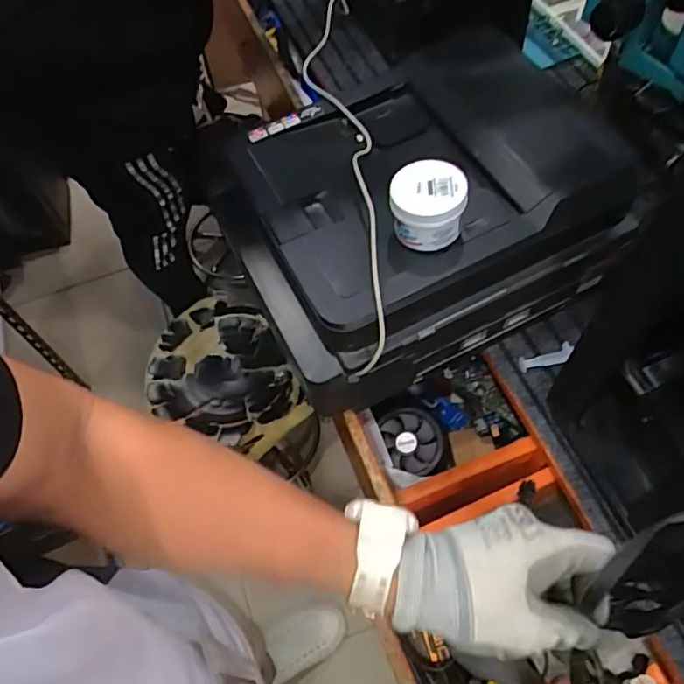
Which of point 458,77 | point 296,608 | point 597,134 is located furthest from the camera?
point 296,608

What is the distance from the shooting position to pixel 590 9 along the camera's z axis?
789mm

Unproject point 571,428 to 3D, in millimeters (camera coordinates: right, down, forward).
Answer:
(270, 101, 685)

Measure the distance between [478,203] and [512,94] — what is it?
0.204 meters

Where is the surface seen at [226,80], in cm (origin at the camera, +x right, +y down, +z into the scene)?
(-48.0, -108.9, 242.6)

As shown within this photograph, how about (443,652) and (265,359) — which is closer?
(443,652)

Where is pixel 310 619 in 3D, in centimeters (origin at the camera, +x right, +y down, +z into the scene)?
(-6.6, 58.9, 123.4)

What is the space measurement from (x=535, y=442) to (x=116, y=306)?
1502 millimetres

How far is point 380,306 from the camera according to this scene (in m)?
0.594

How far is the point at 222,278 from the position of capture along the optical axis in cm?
172.3

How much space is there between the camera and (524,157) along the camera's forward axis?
2.225ft

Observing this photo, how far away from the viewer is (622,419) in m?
0.659

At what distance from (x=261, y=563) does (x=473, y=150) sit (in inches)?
20.58

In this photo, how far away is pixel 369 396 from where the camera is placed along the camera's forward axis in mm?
689

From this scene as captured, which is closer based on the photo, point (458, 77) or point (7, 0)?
point (458, 77)

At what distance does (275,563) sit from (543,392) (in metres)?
0.454

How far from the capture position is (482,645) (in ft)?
1.142

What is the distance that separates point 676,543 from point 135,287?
5.561 feet

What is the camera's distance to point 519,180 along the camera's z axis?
0.675m

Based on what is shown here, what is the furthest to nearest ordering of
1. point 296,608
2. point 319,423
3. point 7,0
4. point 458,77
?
point 319,423 → point 296,608 → point 7,0 → point 458,77

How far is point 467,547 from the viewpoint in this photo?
365 millimetres

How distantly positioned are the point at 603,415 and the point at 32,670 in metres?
0.619

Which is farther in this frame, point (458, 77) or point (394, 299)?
point (458, 77)
